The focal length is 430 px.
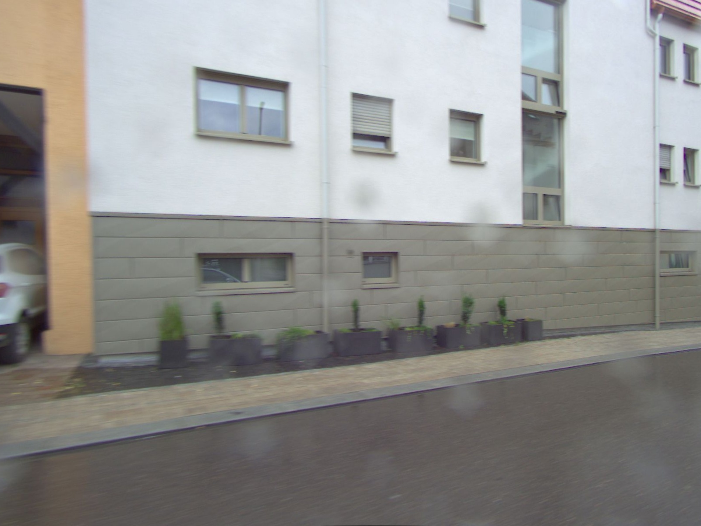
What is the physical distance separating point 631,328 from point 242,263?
369 inches

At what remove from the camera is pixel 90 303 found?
21.4 ft

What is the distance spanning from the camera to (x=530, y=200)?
39.6 ft

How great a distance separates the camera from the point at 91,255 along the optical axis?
6.56m

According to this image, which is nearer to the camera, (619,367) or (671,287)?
(619,367)

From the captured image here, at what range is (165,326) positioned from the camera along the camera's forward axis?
6591mm

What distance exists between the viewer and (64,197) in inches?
274

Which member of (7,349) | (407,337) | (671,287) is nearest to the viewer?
(7,349)

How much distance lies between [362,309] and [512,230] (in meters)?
3.99

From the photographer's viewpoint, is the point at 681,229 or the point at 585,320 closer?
the point at 585,320

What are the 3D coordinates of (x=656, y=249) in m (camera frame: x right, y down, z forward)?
(8.62, -0.37, 11.62)

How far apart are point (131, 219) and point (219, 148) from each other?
1717 mm

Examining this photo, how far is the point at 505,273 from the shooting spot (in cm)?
943

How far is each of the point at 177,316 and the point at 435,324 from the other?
4.68 metres

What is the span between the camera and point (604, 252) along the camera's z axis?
10.7 m

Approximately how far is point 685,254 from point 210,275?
1325 centimetres

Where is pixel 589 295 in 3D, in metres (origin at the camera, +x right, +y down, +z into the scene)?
(6.01, 0.79, 10.50)

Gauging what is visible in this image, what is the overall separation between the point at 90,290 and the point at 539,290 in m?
8.84

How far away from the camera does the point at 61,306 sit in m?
6.90

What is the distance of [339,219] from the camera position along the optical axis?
7.96 meters

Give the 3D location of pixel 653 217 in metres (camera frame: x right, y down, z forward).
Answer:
(8.26, -1.20, 11.25)

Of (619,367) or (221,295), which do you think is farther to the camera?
(619,367)

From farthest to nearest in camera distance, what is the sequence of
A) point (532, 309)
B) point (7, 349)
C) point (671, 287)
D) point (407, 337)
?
point (671, 287) > point (532, 309) > point (407, 337) > point (7, 349)
